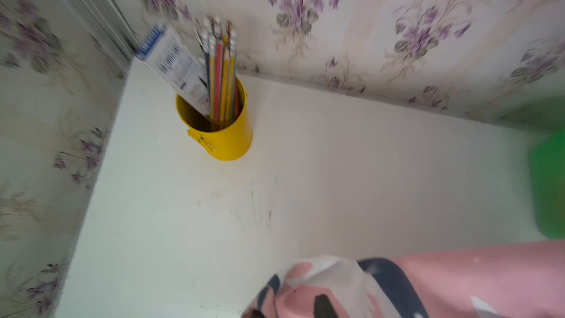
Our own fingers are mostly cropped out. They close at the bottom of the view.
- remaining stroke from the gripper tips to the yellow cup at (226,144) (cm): 26.3
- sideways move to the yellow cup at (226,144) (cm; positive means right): -10.9
